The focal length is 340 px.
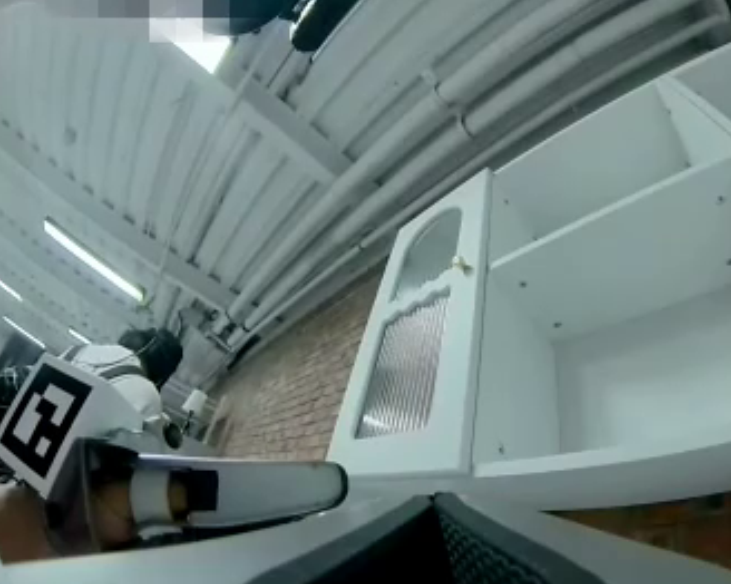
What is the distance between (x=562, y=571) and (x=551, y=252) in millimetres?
474

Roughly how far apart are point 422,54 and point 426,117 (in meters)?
0.452

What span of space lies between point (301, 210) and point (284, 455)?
1.547 metres

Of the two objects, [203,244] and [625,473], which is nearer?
[625,473]

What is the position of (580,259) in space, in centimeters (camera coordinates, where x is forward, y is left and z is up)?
(43.3, -31.3, 5.6)

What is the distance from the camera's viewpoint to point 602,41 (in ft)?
2.616

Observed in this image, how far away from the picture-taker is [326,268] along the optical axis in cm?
207.0

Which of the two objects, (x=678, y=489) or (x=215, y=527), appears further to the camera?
(x=678, y=489)

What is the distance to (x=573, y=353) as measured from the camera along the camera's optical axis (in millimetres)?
536

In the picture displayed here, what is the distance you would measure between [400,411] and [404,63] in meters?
1.606

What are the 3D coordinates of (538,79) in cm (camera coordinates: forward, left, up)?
(98.3, -55.5, 76.2)

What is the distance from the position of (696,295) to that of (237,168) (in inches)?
94.49

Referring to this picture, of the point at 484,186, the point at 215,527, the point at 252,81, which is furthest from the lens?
the point at 252,81

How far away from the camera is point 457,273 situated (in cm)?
53.7

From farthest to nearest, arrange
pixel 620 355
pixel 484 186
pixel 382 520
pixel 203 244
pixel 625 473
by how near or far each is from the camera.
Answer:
1. pixel 203 244
2. pixel 484 186
3. pixel 620 355
4. pixel 625 473
5. pixel 382 520

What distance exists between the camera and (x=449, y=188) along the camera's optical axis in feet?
4.746

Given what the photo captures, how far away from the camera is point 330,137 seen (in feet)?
6.095

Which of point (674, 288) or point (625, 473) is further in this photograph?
point (674, 288)

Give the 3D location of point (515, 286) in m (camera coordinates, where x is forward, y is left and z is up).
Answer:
(0.509, -0.242, 0.013)

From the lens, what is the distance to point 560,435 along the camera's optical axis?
466 mm

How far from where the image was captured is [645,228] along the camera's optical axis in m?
0.359

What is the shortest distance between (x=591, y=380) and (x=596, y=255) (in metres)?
0.223

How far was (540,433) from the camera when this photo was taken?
0.430 metres
